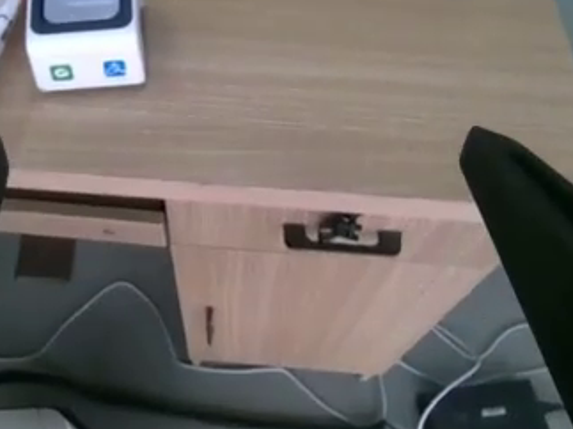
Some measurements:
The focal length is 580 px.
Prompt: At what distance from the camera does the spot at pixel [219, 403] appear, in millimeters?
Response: 1084 mm

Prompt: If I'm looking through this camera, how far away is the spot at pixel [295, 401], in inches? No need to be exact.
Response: 43 in

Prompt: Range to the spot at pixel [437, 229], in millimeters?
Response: 542 mm

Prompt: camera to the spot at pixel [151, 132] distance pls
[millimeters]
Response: 466 mm

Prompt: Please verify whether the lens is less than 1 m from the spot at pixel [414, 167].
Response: yes

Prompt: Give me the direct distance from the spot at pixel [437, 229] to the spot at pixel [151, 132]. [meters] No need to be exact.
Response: 0.26 m

